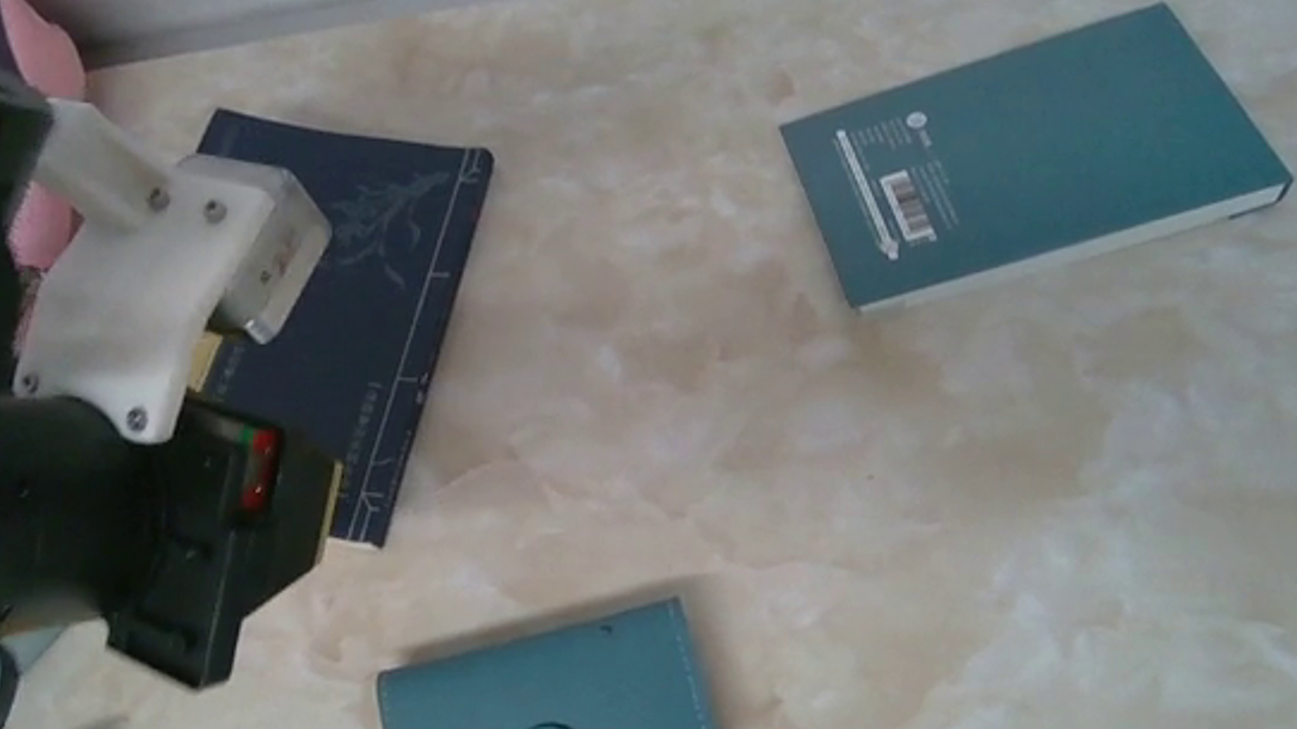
1. Horizontal direction for moving the teal book at column 1095, row 139 to the navy book at column 345, row 374? (left/right)
left
2. To reach the navy book at column 345, row 374 in this image, which way should the teal book at column 1095, row 139 go vertically?
down
